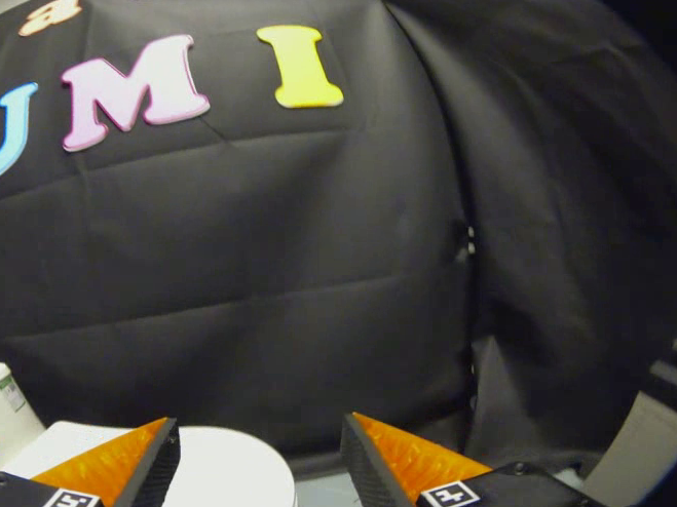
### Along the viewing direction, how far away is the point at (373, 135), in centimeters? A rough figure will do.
Somewhere near 78 cm.

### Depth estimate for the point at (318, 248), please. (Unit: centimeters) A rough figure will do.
Estimated at 74 cm.

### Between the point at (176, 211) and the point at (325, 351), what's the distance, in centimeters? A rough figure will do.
Estimated: 49 cm.

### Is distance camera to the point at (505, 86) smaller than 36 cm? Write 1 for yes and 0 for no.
0

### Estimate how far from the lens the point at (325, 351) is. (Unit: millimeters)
I'd estimate 748 mm.

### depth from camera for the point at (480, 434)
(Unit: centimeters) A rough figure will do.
Roughly 78 cm.

